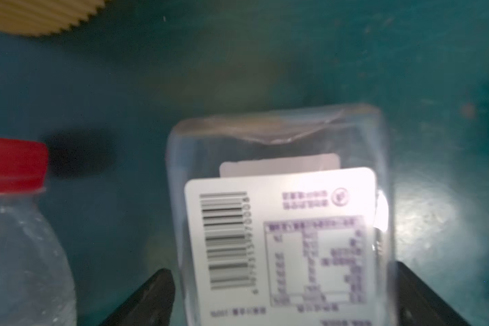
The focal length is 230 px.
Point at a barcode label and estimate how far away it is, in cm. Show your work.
Location: (224, 207)
Opposite edges: (223, 193), (234, 287)
Size in the image = √((234 − 223)² + (287 − 193)²) = 95 px
True size ≈ 2.6 cm
Distance from the camera = focal length × true size / size in the image = 230 × 2.6 / 95 = 6.3 cm
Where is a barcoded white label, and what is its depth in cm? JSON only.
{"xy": [281, 232], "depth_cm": 6.5}
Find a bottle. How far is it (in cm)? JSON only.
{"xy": [11, 291], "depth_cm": 8.2}
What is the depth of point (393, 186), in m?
0.10
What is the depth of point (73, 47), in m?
0.10
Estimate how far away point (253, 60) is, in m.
0.10
